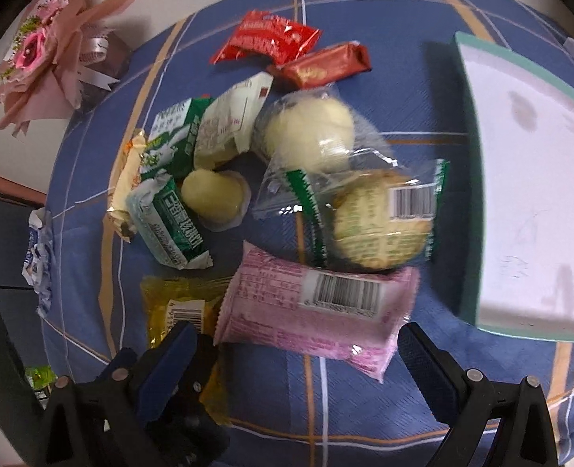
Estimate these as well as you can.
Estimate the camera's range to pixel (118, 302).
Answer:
Around 19.6 cm.
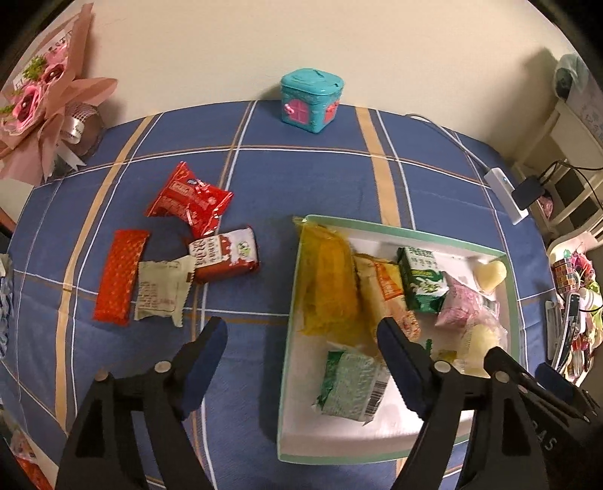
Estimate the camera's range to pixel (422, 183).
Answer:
Around 30.0 cm.
